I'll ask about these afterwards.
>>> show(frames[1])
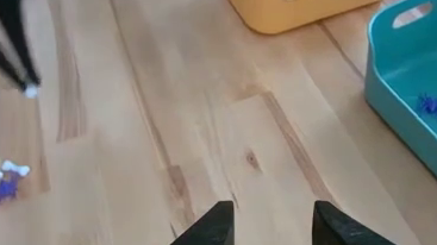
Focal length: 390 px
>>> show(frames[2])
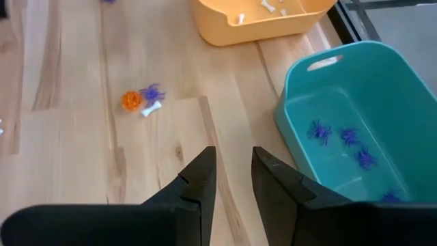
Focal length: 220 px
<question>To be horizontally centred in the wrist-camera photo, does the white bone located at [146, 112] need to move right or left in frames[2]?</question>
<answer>right</answer>
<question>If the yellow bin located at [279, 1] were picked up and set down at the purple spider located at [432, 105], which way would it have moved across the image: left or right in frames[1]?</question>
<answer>right</answer>
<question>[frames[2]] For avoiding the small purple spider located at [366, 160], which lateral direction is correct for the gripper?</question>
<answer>left</answer>
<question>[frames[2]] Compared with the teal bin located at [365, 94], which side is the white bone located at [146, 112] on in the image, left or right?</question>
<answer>left</answer>
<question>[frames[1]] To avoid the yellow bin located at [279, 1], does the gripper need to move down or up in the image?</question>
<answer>down</answer>
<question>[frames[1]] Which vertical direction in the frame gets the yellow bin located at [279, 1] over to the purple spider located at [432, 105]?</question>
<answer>down</answer>
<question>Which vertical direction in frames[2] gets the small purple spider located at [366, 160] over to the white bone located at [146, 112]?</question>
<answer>up</answer>
